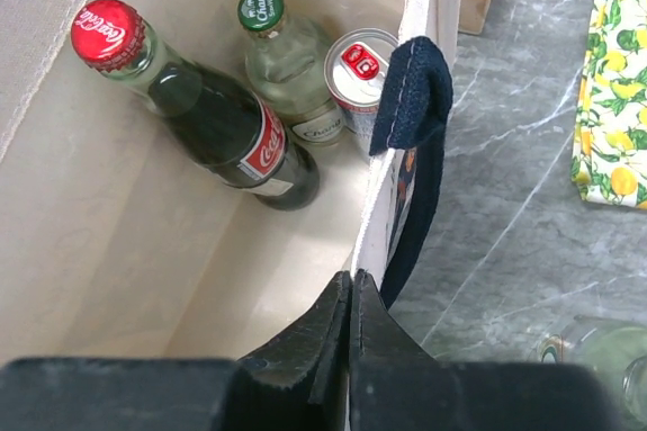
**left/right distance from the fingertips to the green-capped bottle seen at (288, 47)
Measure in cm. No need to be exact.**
4 centimeters to the left.

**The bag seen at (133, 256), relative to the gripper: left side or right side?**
Left.

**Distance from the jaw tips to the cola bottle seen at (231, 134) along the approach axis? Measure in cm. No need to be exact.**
11 centimeters.

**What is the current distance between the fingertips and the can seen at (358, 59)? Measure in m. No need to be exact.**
0.17 meters.

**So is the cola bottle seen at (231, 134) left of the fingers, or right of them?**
Left.

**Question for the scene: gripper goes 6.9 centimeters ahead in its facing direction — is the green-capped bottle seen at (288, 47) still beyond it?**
Yes.

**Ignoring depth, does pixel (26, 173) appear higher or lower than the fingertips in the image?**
Higher.

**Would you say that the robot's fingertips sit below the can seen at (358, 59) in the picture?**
Yes.

